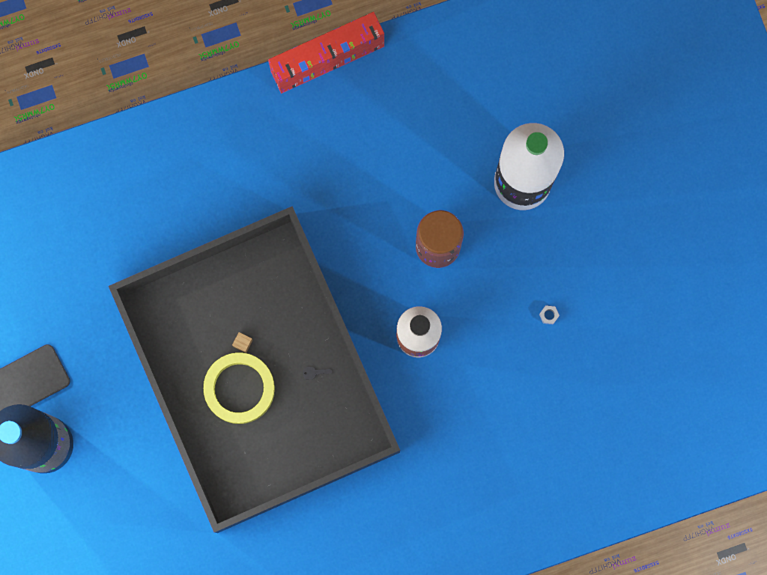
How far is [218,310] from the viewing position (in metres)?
3.267

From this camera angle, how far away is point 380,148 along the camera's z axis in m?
3.302

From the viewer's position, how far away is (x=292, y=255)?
3.277 m

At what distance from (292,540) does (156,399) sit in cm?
29.8

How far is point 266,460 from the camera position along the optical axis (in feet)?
10.622

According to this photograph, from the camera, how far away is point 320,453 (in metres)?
3.239

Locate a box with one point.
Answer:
(326, 52)

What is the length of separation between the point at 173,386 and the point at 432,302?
414 millimetres

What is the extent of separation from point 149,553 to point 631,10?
1117mm

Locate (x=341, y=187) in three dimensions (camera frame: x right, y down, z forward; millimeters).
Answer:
(-65, -154, 3294)

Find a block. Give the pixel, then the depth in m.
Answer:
(242, 342), 3.238 m

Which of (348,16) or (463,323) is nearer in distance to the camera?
(463,323)

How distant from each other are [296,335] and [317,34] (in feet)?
3.580

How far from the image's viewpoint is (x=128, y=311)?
3253 mm

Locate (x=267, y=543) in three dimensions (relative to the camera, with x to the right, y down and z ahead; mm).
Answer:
(-174, 385, 3225)

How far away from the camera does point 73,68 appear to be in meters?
4.184

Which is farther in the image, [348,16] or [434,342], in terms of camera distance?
[348,16]

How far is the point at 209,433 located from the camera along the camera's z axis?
3.243 metres
